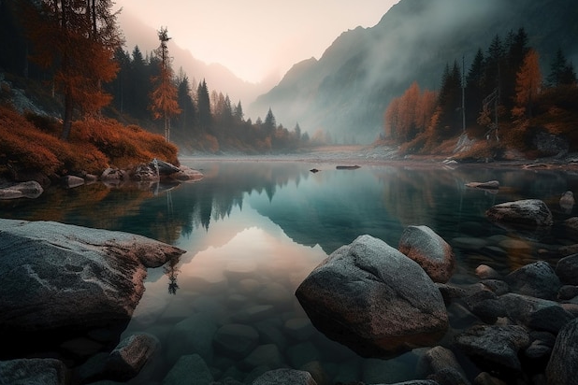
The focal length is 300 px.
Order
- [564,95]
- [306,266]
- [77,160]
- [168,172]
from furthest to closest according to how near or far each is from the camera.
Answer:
[564,95] → [168,172] → [77,160] → [306,266]

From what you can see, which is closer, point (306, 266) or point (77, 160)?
point (306, 266)

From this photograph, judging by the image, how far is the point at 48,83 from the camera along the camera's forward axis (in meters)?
21.3

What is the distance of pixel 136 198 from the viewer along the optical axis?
56.3 feet

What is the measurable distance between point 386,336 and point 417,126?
83981 mm

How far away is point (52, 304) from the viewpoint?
4.57 meters

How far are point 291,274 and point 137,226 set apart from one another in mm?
7153

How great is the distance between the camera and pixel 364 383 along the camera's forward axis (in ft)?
12.5

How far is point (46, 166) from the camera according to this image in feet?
62.6

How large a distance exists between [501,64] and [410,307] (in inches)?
2665

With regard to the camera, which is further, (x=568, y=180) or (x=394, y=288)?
(x=568, y=180)

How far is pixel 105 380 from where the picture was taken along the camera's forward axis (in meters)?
3.67

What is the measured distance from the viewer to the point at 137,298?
224 inches

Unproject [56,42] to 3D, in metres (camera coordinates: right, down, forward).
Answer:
(-16.55, -10.68, 21.08)

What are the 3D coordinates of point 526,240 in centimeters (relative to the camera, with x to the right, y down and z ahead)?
(787, 160, 978)

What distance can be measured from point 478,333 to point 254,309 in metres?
3.68

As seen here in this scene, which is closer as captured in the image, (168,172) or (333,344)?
(333,344)

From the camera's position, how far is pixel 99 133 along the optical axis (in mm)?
24868

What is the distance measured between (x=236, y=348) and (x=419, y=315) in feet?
9.99

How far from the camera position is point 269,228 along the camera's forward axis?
1236 cm

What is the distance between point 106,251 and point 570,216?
1749 cm

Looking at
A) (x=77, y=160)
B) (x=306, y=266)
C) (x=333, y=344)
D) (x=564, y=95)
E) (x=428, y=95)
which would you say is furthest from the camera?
(x=428, y=95)

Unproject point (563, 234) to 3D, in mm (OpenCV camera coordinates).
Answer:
(9663, 1468, 10368)
